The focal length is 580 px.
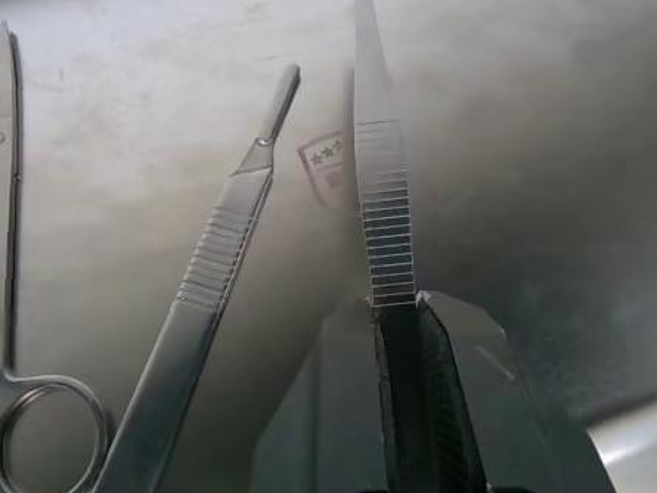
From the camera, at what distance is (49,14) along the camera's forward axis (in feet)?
0.515

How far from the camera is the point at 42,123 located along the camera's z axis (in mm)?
146

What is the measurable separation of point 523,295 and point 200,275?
71 millimetres

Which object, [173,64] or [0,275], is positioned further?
[173,64]

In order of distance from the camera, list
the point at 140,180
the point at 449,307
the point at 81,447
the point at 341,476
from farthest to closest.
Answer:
the point at 140,180
the point at 81,447
the point at 449,307
the point at 341,476

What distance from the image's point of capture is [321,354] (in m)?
0.077

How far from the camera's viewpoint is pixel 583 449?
63 mm

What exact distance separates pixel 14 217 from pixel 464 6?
0.129 m

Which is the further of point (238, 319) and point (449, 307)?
point (238, 319)

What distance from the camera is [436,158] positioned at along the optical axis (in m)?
0.130

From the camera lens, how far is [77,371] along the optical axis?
12.0 centimetres

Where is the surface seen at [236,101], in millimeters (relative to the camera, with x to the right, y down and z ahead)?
(-23, -37, 147)

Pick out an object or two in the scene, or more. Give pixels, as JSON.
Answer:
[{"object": "metal tray", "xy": [609, 123]}]

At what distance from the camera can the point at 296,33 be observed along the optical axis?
155 millimetres

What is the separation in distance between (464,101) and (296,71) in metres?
0.044

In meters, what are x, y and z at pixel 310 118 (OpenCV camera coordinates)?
(-0.004, -0.031, 0.142)

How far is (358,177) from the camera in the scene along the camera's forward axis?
0.131 m

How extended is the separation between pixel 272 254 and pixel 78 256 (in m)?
0.044
